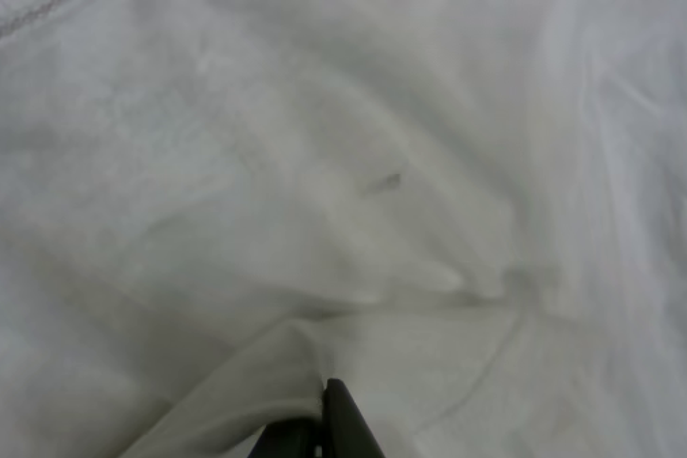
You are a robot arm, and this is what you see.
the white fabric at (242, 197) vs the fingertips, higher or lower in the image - Higher.
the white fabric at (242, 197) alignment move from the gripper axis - Left by 0.7 in, then up by 1.5 in.
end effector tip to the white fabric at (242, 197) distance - 1.9 in.
